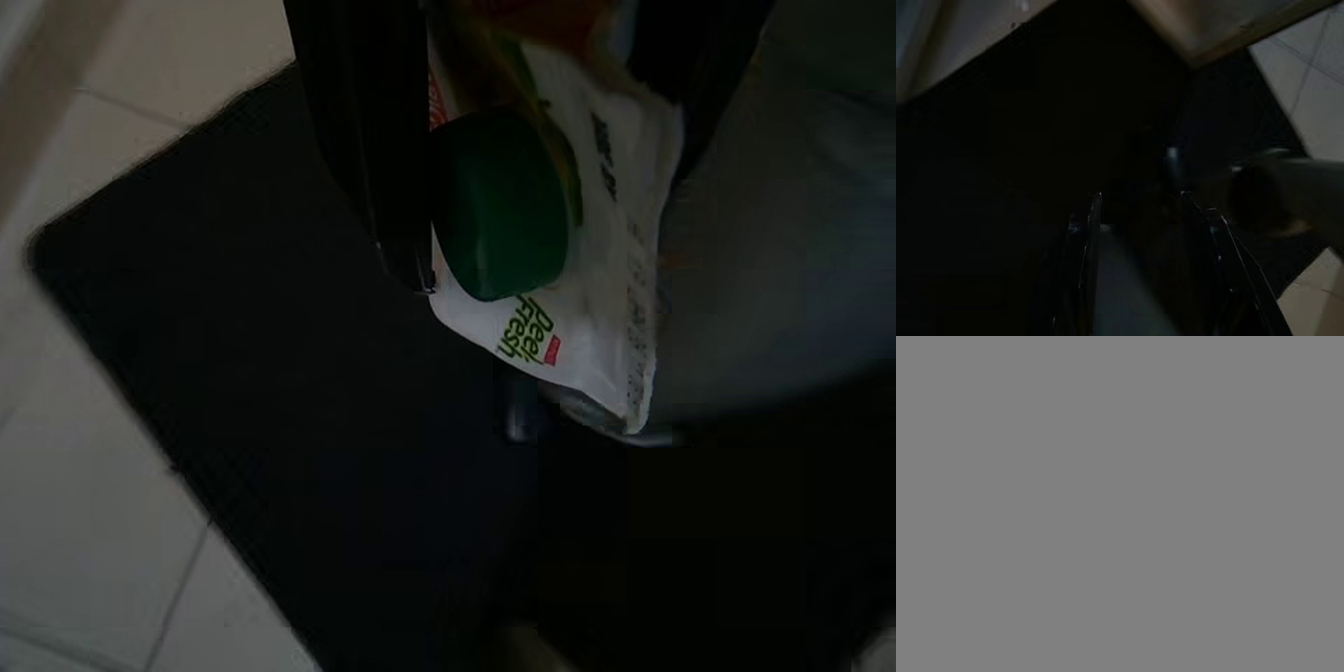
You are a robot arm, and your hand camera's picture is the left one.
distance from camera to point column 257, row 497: 568 mm
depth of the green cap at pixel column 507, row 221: 76 mm
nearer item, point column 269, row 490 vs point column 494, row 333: point column 494, row 333
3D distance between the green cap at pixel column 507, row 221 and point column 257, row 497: 560 mm
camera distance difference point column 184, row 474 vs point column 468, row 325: 452 mm
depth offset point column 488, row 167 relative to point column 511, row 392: -504 mm
